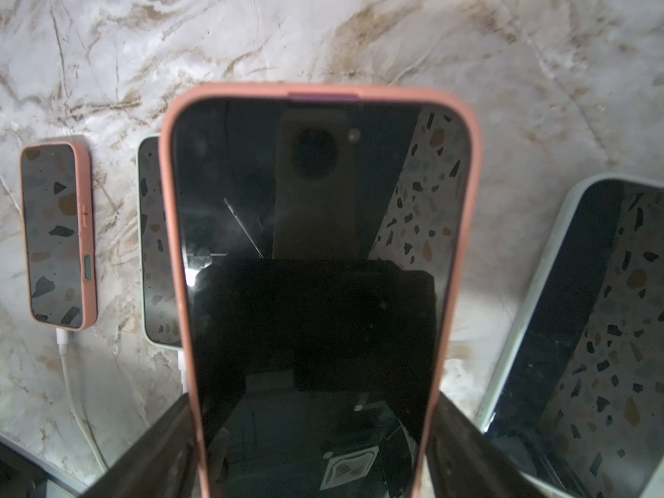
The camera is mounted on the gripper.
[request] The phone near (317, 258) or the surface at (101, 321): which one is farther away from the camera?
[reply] surface at (101, 321)
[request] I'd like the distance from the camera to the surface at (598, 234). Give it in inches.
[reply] 5.5
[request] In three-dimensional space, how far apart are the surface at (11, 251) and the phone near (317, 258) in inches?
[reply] 14.1
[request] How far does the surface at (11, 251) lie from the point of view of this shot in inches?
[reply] 9.9
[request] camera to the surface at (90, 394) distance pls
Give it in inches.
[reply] 9.5
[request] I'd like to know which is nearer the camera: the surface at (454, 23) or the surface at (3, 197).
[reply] surface at (454, 23)
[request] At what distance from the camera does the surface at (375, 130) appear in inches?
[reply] 2.7
